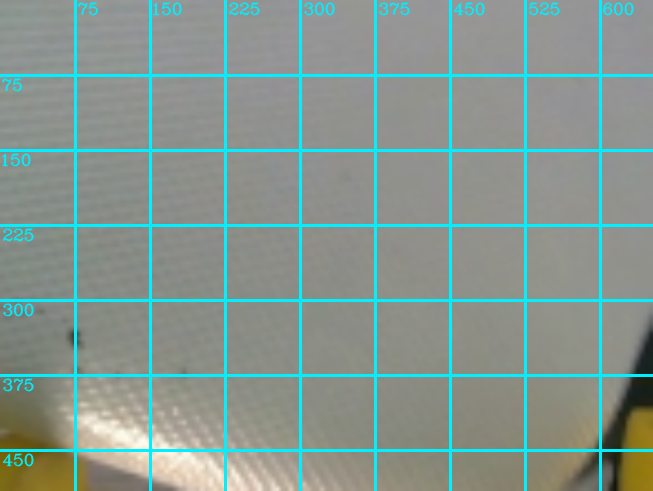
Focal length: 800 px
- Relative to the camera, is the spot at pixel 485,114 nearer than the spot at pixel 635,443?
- No.
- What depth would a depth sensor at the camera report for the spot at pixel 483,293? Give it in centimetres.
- About 11.3 cm.
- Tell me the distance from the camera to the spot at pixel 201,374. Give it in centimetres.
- Roughly 10.0 cm from the viewpoint.
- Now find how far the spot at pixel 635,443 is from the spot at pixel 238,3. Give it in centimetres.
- ~7.0 cm
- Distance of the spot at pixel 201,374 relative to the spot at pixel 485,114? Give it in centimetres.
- Looks like 5.4 cm.
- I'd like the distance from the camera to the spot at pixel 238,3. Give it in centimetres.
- It's roughly 10.0 cm from the lens.
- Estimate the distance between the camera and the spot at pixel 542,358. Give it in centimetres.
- 11.7 cm or so.
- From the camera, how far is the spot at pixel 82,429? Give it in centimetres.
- It's roughly 9.8 cm from the lens.
